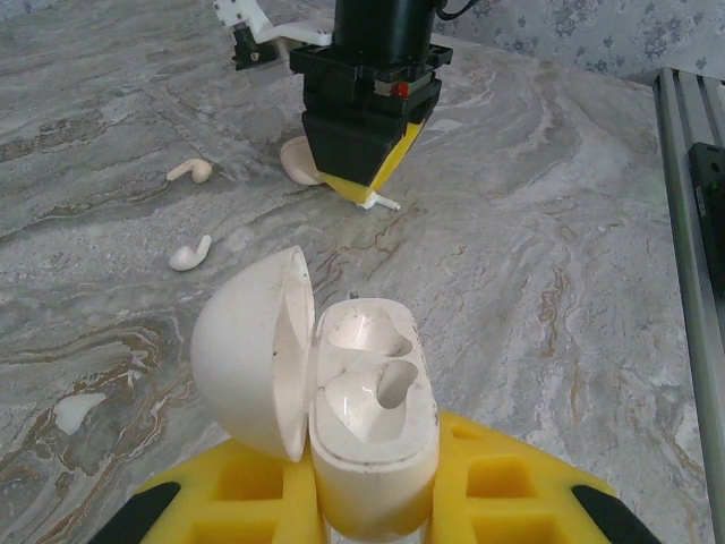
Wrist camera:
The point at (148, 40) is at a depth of 484 mm.
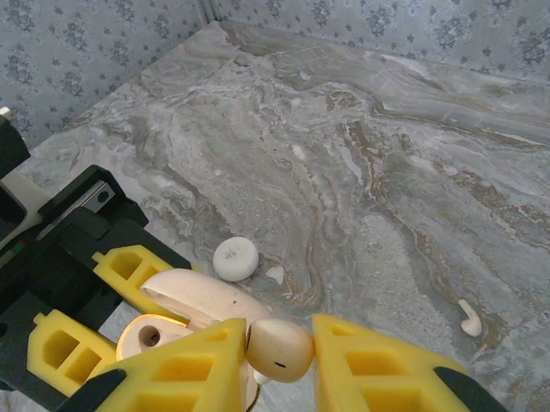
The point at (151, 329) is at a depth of 120 mm.
